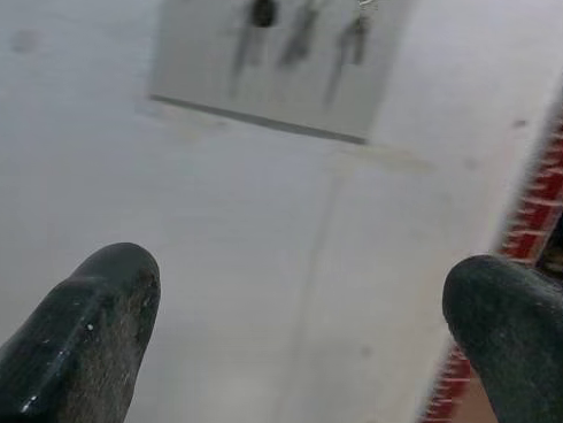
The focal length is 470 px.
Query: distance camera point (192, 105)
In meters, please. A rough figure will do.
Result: Approx. 0.60 meters.
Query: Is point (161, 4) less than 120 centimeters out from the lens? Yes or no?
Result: Yes.
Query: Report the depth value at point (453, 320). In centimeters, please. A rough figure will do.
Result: Approx. 10 centimeters.
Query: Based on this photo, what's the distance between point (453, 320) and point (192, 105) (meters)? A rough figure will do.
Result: Approx. 0.54 meters.
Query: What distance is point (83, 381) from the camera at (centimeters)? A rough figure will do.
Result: Approx. 6 centimeters.
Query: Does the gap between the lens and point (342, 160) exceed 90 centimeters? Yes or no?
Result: No.
